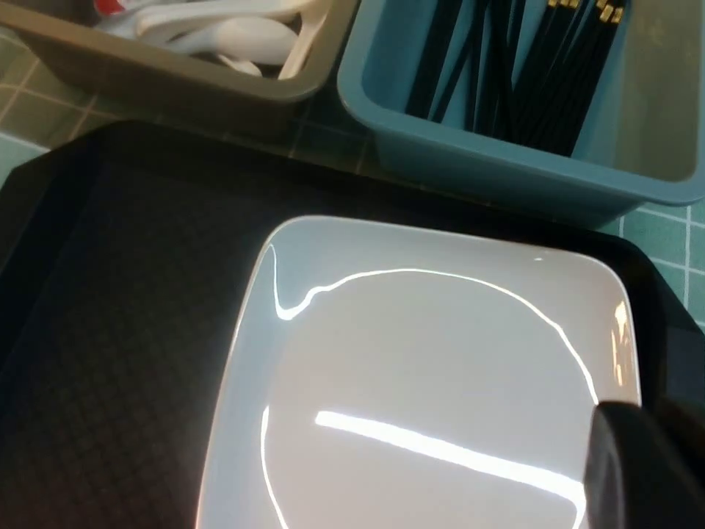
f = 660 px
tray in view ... Yes
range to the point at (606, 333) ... 0.403 m
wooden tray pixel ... Can't see any wooden tray
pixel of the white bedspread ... No white bedspread in this image
